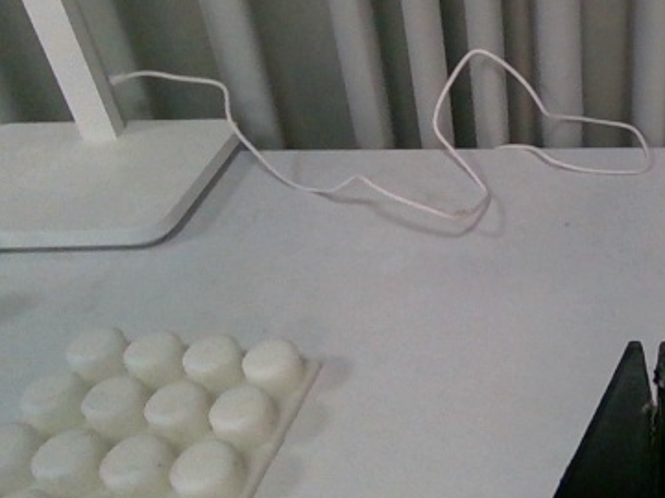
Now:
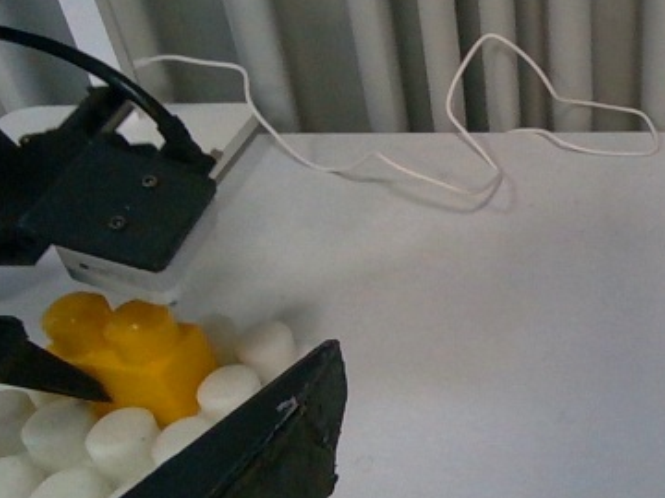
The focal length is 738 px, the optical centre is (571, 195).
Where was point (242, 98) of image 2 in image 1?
[223, 115]
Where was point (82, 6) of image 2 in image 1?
[53, 22]
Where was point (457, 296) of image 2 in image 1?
[445, 328]
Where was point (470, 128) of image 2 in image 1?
[457, 144]
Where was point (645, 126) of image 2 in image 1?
[637, 142]
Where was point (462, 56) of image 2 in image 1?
[449, 70]
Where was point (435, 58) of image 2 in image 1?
[421, 72]
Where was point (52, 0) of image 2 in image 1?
[22, 16]
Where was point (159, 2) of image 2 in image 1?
[136, 15]
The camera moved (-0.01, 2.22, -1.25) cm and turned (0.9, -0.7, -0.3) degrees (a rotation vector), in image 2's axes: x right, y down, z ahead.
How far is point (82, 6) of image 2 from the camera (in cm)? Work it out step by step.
Match in image 1: (53, 22)
Lens distortion: too large to triangulate
Estimated depth: about 53.2 cm
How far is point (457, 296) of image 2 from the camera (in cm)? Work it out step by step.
Match in image 1: (445, 328)
Lens distortion: small
Corrected for the turn = (445, 328) rotated by (-0.9, 0.7, 0.3) degrees = (453, 339)
Parallax in y = 339 - 296 = 43 px
Pixels from centre = 339 - 195 = 144 px
Depth = (focal length * move down - pixels from centre * move ahead) / parallax = (738 * 2.22 - 144 * (-1.25)) / 43 = (1638.36 - (-180)) / 43 = 1818.36 / 43 = 42.3 cm
